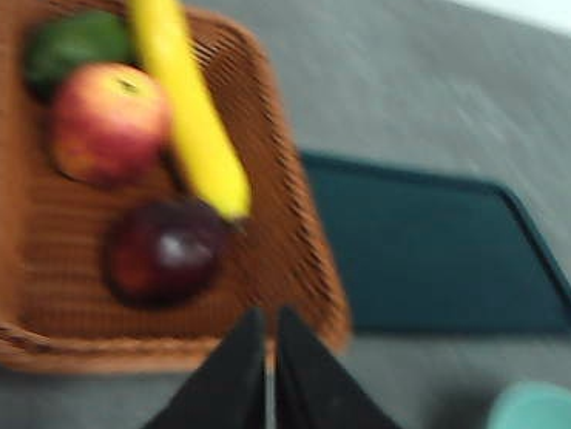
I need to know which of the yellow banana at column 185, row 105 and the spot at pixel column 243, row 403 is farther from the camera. the yellow banana at column 185, row 105
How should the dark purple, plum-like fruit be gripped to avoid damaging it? Gently, with light pressure
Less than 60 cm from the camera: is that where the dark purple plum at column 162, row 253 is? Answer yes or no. yes
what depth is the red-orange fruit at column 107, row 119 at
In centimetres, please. 38.5 cm
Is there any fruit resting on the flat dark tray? No
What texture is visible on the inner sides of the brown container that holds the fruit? The sides show a woven, wicker-like texture.
